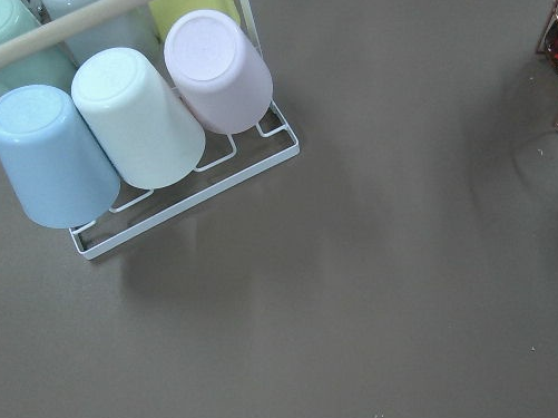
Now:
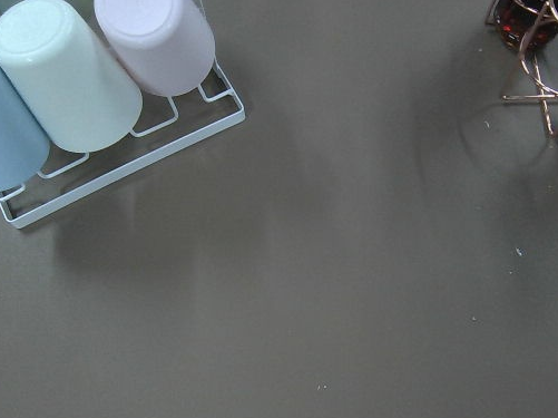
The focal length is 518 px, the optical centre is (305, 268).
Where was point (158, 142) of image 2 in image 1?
[218, 176]
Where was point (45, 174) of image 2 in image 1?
[114, 209]
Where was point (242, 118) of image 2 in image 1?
[296, 152]
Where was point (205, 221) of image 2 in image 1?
[262, 251]
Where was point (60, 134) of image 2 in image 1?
[130, 172]
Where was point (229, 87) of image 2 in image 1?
[285, 122]
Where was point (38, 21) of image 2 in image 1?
[114, 71]
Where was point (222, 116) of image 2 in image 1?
[277, 150]
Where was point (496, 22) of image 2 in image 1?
[547, 51]
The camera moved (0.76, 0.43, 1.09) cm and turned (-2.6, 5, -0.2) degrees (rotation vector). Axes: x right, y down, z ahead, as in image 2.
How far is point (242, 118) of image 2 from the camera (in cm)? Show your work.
Match in image 1: (296, 152)
Lens distortion: small
Corrected for the turn = (296, 152) rotated by (2.6, -5, 0.2) degrees = (251, 126)
Shift in x = 251 - 242 = 9 px, too small to triangulate
Depth by eye: about 48.5 cm
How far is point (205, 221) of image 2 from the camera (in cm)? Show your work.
Match in image 1: (262, 251)
Lens distortion: small
Corrected for the turn = (262, 251) rotated by (2.6, -5, 0.2) degrees = (216, 227)
Shift in x = 216 - 205 = 11 px
Pixels from centre = 216 - 305 = -89 px
Depth = (focal length * move right - pixels from centre * move ahead) / shift = (518 * 0.76 - (-89) * 1.09) / 11 = (393.68 - (-97.01)) / 11 = 490.69 / 11 = 44.6 cm
